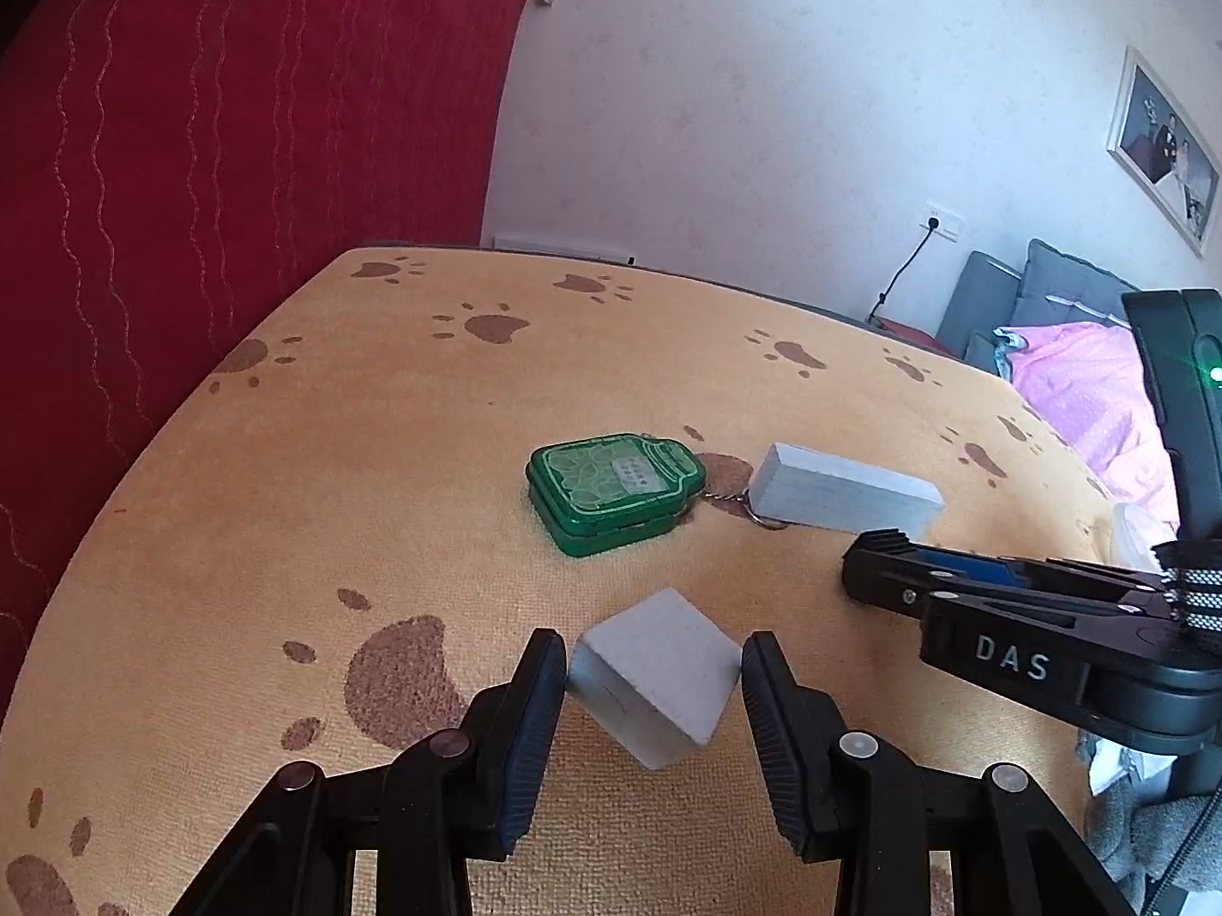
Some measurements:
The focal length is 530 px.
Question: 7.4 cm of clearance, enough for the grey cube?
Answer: yes

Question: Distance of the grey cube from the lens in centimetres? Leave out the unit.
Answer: 10.7

